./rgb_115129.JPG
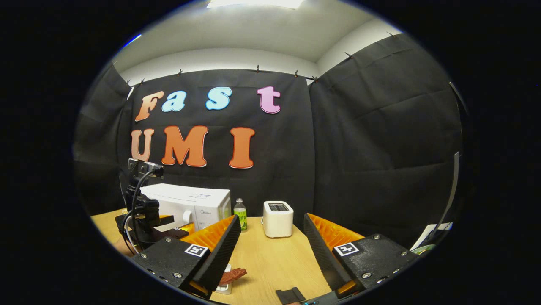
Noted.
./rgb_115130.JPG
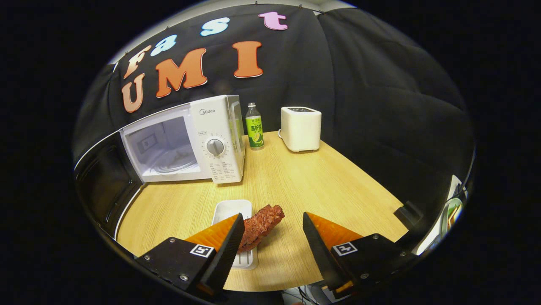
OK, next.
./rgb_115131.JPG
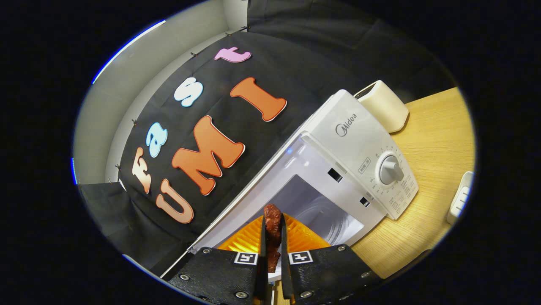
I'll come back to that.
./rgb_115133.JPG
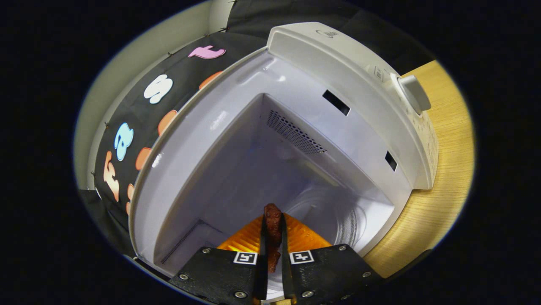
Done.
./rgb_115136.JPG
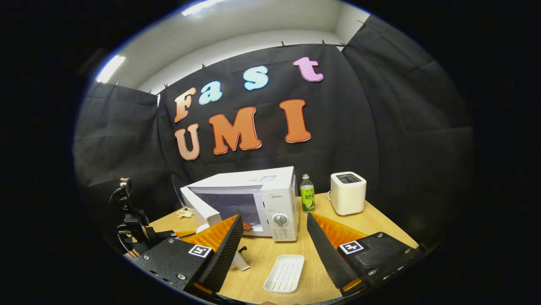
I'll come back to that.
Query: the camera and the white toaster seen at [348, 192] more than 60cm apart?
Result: nope
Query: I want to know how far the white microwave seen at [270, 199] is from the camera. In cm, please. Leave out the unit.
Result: 34.5
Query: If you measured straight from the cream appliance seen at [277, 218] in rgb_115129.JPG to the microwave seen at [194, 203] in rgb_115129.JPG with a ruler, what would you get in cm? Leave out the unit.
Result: 33.5
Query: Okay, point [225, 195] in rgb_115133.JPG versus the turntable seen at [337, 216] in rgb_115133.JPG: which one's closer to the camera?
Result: turntable seen at [337, 216] in rgb_115133.JPG
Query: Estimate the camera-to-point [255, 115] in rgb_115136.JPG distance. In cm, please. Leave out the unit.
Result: 90.0
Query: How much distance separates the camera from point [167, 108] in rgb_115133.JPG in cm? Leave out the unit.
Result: 54.1
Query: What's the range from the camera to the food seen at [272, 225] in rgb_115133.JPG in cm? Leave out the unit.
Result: 10.7
